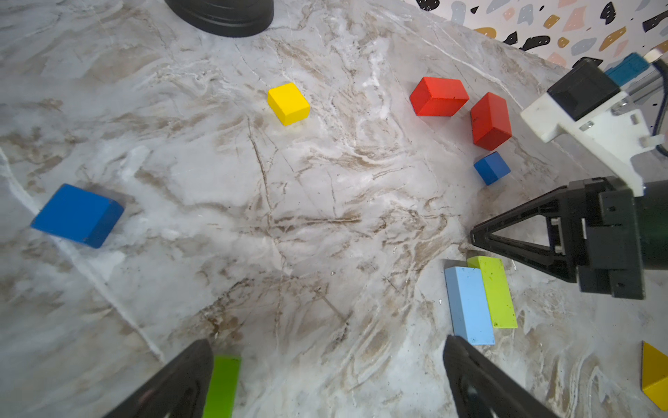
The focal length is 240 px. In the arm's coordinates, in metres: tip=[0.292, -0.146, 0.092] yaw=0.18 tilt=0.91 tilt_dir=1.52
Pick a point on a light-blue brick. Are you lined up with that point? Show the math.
Light-blue brick: pixel (467, 298)
Going straight down, the gripper lands at: (293, 345)
Offset right in the image ≈ 0.149 m
Offset up in the image ≈ 0.032 m
Image right, in the arm's axes = (cos(yaw), sin(yaw)) = (cos(0.18), sin(0.18)) = (0.984, 0.179)
Image up, in the arm's axes = (-sin(yaw), cos(yaw)) = (-0.179, 0.984)
Move = offset right · image right + offset up · image up = 0.149 · (0.984, 0.179) + 0.032 · (-0.179, 0.984) = (0.141, 0.058) m
New position = tip + move = (0.292, -0.146) + (0.141, 0.058) = (0.433, -0.088) m
Length of the move = √(0.141² + 0.058²) = 0.152 m
Lined up (within 0.02 m)? 0.152 ≥ 0.02, so no
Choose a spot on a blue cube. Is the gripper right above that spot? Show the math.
Blue cube: pixel (80, 216)
Going straight down, the gripper lands at: (293, 345)
Offset right in the image ≈ -0.140 m
Offset up in the image ≈ 0.070 m
Image right, in the arm's axes = (cos(yaw), sin(yaw)) = (cos(0.18), sin(0.18)) = (0.984, 0.179)
Image up, in the arm's axes = (-sin(yaw), cos(yaw)) = (-0.179, 0.984)
Move = offset right · image right + offset up · image up = -0.140 · (0.984, 0.179) + 0.070 · (-0.179, 0.984) = (-0.150, 0.044) m
New position = tip + move = (0.292, -0.146) + (-0.150, 0.044) = (0.142, -0.102) m
Length of the move = √((-0.150)² + 0.044²) = 0.156 m
Lined up (within 0.02 m)? 0.156 ≥ 0.02, so no
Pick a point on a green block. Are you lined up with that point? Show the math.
Green block: pixel (502, 311)
Going straight down, the gripper lands at: (293, 345)
Offset right in the image ≈ 0.185 m
Offset up in the image ≈ 0.022 m
Image right, in the arm's axes = (cos(yaw), sin(yaw)) = (cos(0.18), sin(0.18)) = (0.984, 0.179)
Image up, in the arm's axes = (-sin(yaw), cos(yaw)) = (-0.179, 0.984)
Move = offset right · image right + offset up · image up = 0.185 · (0.984, 0.179) + 0.022 · (-0.179, 0.984) = (0.178, 0.055) m
New position = tip + move = (0.292, -0.146) + (0.178, 0.055) = (0.470, -0.091) m
Length of the move = √(0.178² + 0.055²) = 0.186 m
Lined up (within 0.02 m)? 0.186 ≥ 0.02, so no
